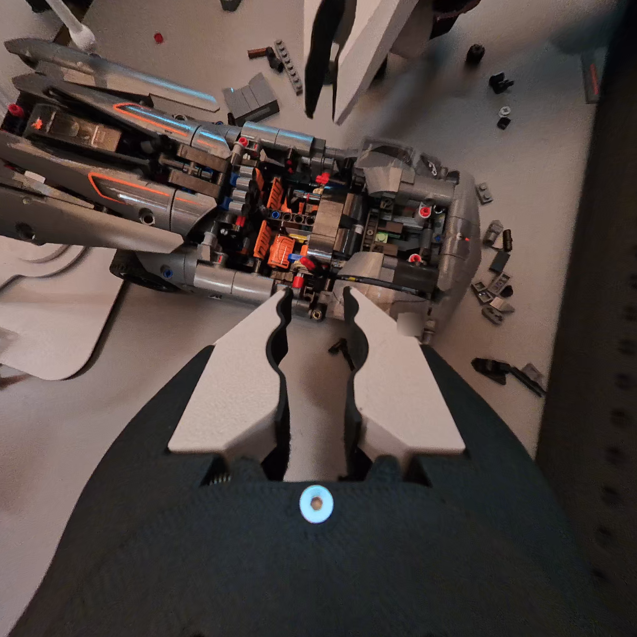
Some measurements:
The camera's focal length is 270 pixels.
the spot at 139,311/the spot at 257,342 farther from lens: the spot at 139,311
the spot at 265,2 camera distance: 266 millimetres
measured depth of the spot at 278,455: 186 millimetres
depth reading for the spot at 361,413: 70 millimetres
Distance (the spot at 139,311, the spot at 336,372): 166 millimetres
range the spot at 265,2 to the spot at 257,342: 368 millimetres
